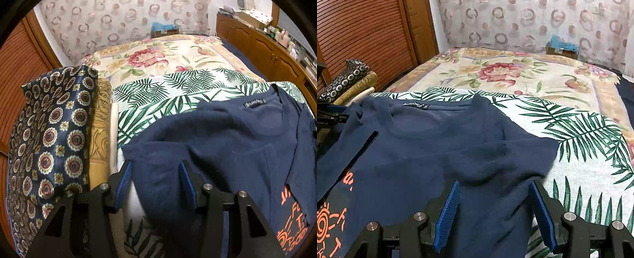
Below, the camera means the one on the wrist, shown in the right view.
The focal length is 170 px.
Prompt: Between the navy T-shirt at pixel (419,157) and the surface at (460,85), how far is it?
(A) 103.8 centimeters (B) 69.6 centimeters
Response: (B) 69.6 centimeters

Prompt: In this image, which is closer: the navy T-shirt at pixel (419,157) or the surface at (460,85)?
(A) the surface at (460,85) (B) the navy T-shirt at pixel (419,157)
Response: (B) the navy T-shirt at pixel (419,157)

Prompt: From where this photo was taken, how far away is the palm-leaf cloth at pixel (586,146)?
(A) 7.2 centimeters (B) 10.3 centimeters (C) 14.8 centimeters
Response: (C) 14.8 centimeters

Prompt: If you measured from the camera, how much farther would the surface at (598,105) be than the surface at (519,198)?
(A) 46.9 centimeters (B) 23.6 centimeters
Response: (A) 46.9 centimeters

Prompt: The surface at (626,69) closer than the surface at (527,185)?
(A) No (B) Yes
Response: (A) No

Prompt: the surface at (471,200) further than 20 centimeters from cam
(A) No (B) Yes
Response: (A) No

